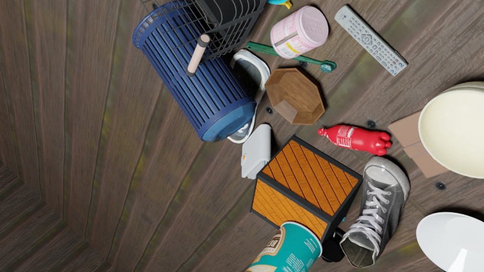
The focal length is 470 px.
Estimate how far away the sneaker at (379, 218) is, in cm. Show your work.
Edge pixels: (392, 161), (358, 267)
Real span parallel to the image plane ≈ 21.6 cm
Span in the image = √((392 − 358)² + (267 − 161)²) = 111 px
Distance = focal length × real span ÷ span in the image = 470 × 21.6 ÷ 111 = 91.5 cm
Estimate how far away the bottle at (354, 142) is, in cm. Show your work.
Edge pixels: (318, 129), (391, 146)
Real span parallel to the image plane ≈ 13.9 cm
Span in the image = √((391 − 318)² + (146 − 129)²) = 75 px
Distance = focal length × real span ÷ span in the image = 470 × 13.9 ÷ 75 = 87.1 cm
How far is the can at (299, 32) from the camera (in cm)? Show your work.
Edge pixels: (273, 48), (325, 17)
Real span parallel to the image plane ≈ 10.0 cm
Span in the image = √((325 − 273)² + (48 − 17)²) = 61 px
Distance = focal length × real span ÷ span in the image = 470 × 10.0 ÷ 61 = 77.0 cm
